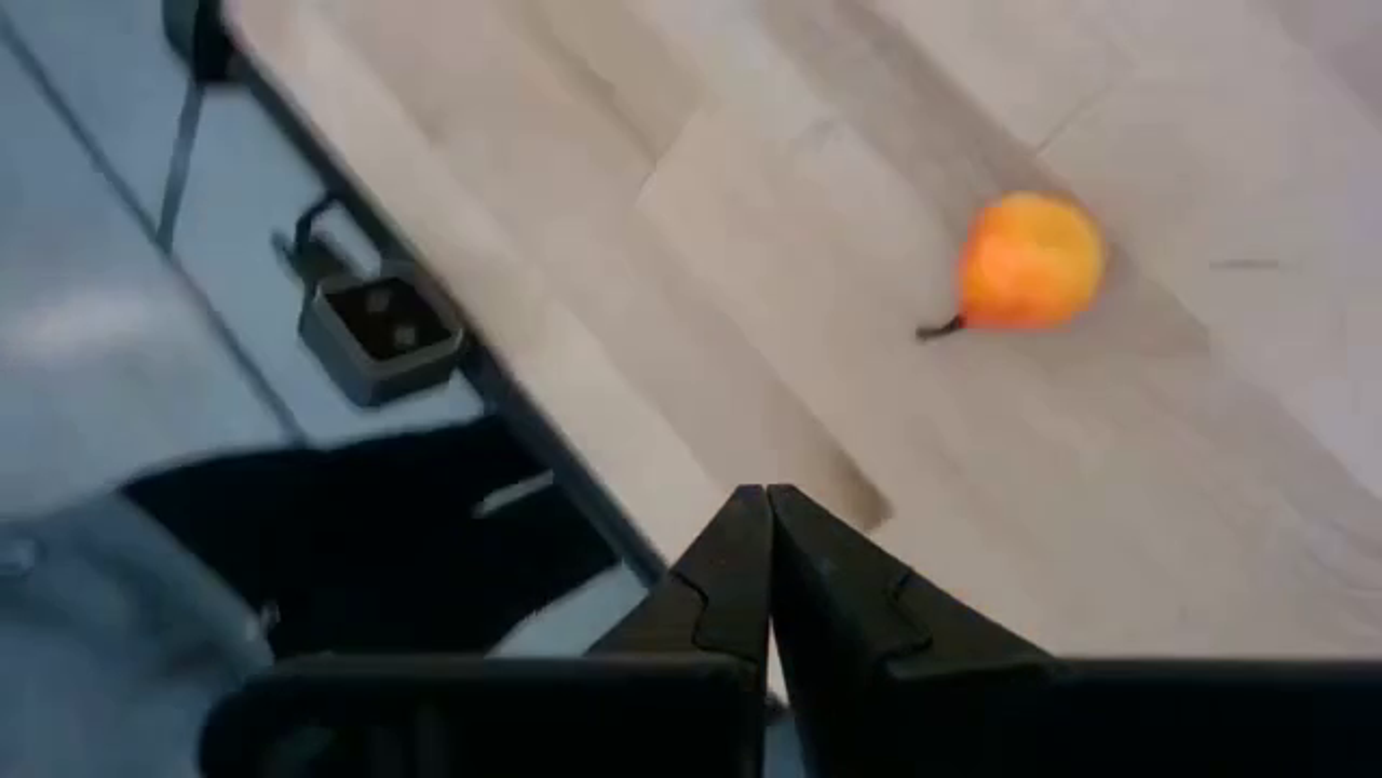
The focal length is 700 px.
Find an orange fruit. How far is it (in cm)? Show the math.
Position in the image: (1028, 262)
Endpoints: (963, 253), (1078, 312)
Size in the image = √((1078 - 963)² + (312 - 253)²) = 129 px
True size ≈ 2.8 cm
Depth = focal length · true size / size in the image = 700 · 2.8 / 129 = 15.2 cm
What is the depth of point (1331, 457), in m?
0.159
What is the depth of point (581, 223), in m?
0.247
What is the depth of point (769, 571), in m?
0.077
